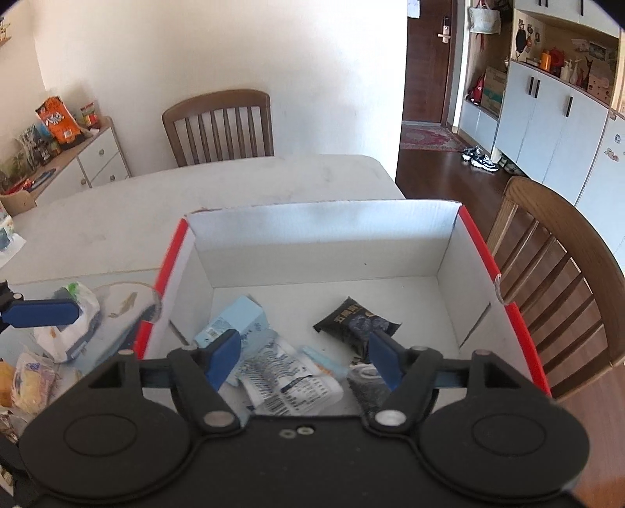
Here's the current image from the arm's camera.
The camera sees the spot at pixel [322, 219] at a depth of 27.3 centimeters.
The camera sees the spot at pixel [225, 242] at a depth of 28.9 centimeters.
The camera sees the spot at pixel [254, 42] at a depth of 84.3 centimeters.
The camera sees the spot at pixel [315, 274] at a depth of 32.8 centimeters.
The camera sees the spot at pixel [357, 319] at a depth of 26.2 centimeters.
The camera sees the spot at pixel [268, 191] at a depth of 47.6 centimeters.
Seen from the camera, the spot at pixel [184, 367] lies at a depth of 8.3 centimeters.
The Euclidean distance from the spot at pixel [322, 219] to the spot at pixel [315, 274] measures 7.6 centimeters.
